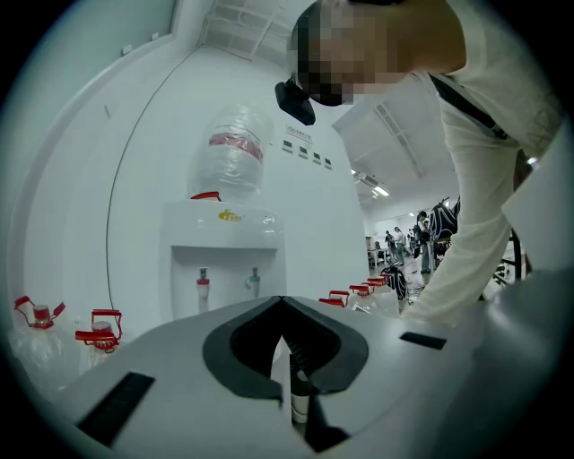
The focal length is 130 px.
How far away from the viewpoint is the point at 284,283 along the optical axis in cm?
35.8

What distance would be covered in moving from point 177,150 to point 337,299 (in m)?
1.031

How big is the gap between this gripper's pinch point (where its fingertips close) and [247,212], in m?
0.262

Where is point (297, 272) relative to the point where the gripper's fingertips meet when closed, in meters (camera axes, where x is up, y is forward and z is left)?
(-0.189, 0.614, -0.052)

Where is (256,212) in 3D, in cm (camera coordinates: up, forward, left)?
(4.0, 34.6, 7.7)

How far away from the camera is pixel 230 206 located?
312mm

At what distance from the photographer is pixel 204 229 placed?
10.62 inches

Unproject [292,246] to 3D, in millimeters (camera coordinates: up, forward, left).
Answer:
(-104, 743, -35)

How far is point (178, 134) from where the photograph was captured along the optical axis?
49.6 cm

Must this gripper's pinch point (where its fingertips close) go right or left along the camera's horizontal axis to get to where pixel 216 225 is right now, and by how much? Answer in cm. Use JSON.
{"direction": "left", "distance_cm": 16.6}

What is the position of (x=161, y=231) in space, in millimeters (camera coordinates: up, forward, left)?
(-7, 223, 260)

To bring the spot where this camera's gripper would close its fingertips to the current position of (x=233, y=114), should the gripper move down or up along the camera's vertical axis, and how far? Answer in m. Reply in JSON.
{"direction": "up", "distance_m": 0.495}

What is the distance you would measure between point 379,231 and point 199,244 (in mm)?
7632

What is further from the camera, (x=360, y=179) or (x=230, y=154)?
(x=360, y=179)

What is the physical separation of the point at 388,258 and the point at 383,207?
241.6 centimetres

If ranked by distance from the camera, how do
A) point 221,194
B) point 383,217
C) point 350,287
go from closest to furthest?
point 221,194 → point 350,287 → point 383,217

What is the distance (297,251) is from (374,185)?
5.081 m

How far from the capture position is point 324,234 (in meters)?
0.898

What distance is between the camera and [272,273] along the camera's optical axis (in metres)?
0.350

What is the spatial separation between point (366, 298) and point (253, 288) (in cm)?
73.0

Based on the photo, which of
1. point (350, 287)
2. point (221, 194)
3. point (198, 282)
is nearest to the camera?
point (198, 282)

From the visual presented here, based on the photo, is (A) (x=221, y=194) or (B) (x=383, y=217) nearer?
(A) (x=221, y=194)

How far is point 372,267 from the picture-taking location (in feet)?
17.406

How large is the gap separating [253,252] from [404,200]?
275.59 inches

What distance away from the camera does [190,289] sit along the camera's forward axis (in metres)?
0.248

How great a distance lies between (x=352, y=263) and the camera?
3.335 feet

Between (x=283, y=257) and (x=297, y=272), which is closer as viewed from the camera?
(x=283, y=257)
